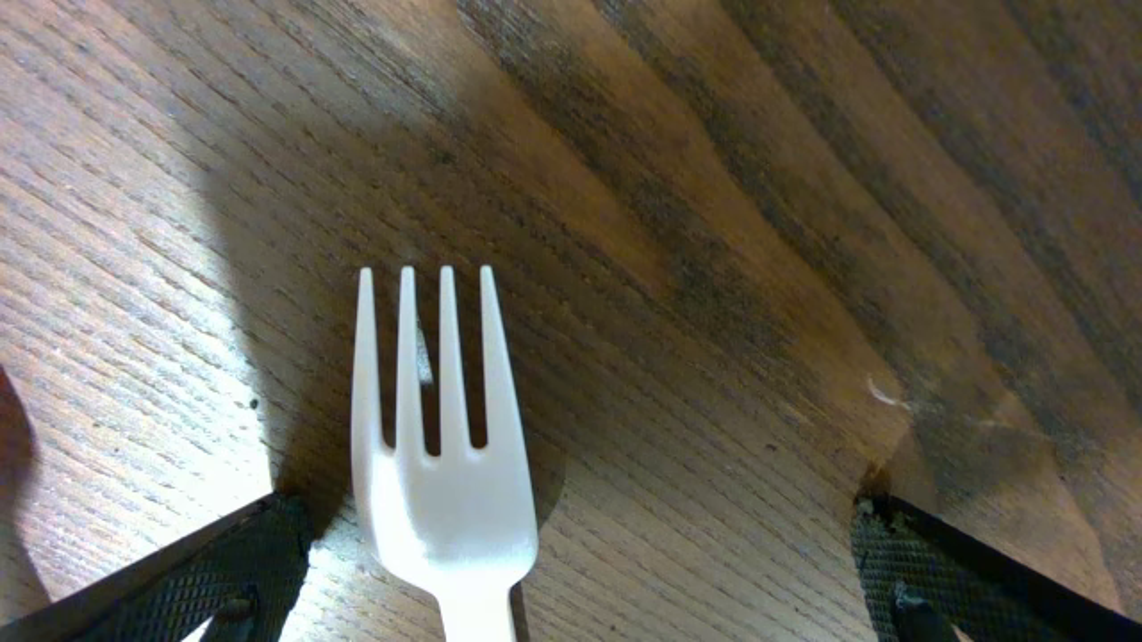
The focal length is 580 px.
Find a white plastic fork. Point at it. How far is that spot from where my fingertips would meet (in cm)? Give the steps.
Where the fingertips would meet: pixel (570, 527), depth ≈ 9.5 cm
White plastic fork: pixel (446, 509), depth ≈ 8.6 cm
Forward = object depth - fingertip depth = 8.6 - 9.5 = -0.9 cm
Right of the fingertips ≈ -1.8 cm
Down from the fingertips ≈ -0.6 cm
Total distance = sqrt(forward^2 + right^2 + down^2) = sqrt((-0.9)^2 + (-1.8)^2 + (-0.6)^2) = 2.1 cm
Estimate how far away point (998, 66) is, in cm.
6.6
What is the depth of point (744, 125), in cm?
6.9
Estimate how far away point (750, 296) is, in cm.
7.9
